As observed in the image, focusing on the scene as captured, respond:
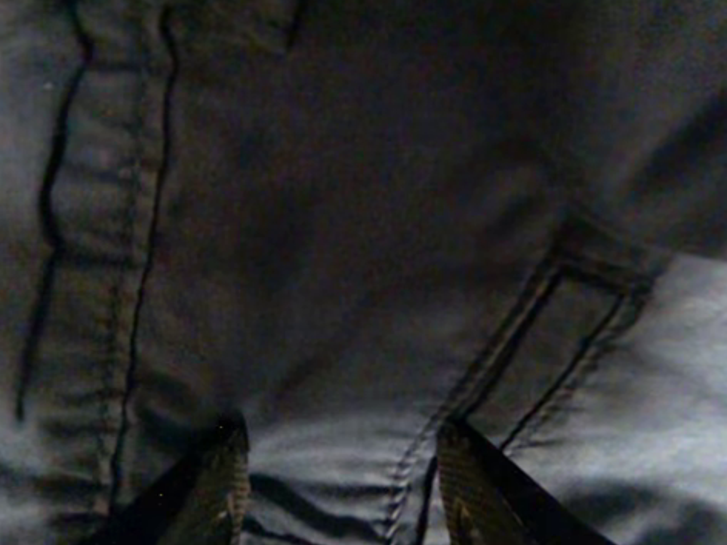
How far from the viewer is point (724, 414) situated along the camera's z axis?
120mm

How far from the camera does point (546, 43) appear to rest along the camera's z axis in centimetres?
9.2

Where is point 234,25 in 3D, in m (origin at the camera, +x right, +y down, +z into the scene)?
(-0.022, -0.042, 0.084)

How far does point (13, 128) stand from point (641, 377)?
0.135 m

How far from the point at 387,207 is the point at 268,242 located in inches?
0.92

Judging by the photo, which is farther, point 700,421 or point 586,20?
point 700,421

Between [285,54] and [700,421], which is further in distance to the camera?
[700,421]

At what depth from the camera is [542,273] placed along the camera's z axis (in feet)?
0.339

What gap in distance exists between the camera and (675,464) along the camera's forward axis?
12.3 cm

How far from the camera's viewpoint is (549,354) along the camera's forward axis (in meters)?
0.108

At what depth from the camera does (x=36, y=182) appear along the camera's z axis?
86 mm

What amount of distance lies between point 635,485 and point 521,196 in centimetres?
7.8

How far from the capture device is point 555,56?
0.093 meters

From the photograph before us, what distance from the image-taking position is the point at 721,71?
10.2cm

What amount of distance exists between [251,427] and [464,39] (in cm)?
8.4

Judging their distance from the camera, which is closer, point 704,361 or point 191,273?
point 191,273

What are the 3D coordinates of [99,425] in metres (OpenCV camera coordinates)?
(-0.052, 0.030, 0.095)

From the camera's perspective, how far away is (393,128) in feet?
0.301

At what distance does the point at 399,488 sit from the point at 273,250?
0.193 feet

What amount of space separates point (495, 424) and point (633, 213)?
0.053 metres

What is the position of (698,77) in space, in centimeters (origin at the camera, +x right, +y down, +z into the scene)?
(6.7, -3.9, 10.2)
